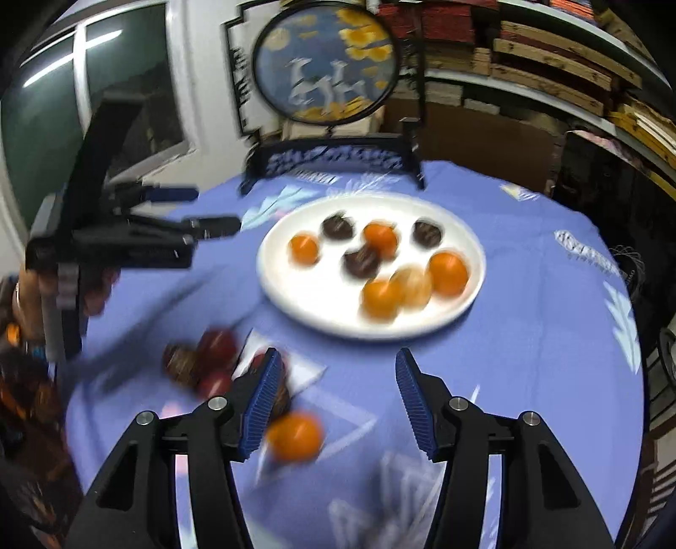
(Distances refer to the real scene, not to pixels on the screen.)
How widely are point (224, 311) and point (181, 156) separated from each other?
4.377ft

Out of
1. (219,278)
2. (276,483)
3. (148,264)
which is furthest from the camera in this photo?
(219,278)

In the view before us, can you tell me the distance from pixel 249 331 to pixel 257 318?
18 millimetres

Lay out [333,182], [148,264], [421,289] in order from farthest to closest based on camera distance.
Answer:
[333,182]
[421,289]
[148,264]

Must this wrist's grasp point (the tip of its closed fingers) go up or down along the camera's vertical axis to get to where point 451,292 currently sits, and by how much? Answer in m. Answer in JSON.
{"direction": "up", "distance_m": 0.032}

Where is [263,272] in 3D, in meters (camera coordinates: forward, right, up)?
(0.257, -0.078, 0.015)

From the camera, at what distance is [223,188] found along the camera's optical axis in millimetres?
554

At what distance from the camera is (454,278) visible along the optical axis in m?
0.23

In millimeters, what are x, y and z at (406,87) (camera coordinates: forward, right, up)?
(947, 321, 965)

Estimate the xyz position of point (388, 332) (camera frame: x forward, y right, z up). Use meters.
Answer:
(0.199, 0.037, -0.035)

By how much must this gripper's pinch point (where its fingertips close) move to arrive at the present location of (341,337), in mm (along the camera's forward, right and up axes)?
(110, 0, -9)

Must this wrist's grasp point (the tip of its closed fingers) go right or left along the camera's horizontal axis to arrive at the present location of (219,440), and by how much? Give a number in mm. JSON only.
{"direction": "left", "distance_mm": 36}

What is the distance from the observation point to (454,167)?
566mm

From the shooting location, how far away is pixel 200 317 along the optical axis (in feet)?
0.87

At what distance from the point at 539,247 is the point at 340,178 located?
1.363ft

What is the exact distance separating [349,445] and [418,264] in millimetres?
214

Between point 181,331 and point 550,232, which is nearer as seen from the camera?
point 181,331

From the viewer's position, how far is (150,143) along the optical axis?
95.1 centimetres

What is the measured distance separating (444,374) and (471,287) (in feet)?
0.30

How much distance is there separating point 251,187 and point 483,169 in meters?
0.98

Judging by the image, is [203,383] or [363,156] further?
[363,156]

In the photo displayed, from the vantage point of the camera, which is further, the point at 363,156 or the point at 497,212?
the point at 363,156

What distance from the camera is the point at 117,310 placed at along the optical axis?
276 millimetres

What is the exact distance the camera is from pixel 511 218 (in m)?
0.38

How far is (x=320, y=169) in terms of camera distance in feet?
1.79

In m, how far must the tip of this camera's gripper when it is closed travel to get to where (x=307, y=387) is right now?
0.09

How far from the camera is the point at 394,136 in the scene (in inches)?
18.73
